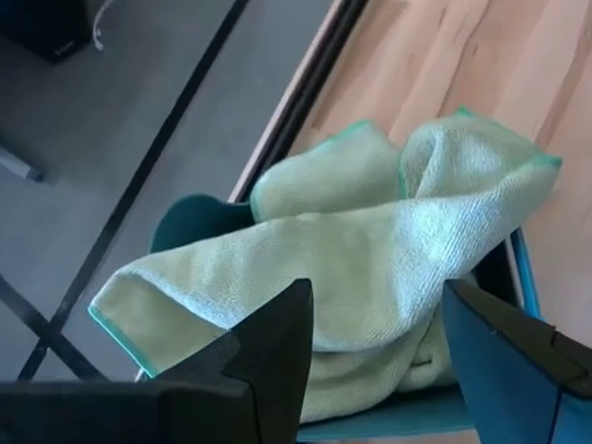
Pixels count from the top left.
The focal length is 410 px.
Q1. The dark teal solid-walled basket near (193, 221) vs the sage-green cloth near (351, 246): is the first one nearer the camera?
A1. No.

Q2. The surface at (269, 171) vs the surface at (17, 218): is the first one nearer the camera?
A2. Yes.

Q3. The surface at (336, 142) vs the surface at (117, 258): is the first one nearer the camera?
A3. Yes.

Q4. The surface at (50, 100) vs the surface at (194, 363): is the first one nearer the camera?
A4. No.

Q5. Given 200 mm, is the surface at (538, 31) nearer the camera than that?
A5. No.

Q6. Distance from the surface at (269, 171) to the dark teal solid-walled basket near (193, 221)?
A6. 78 mm.

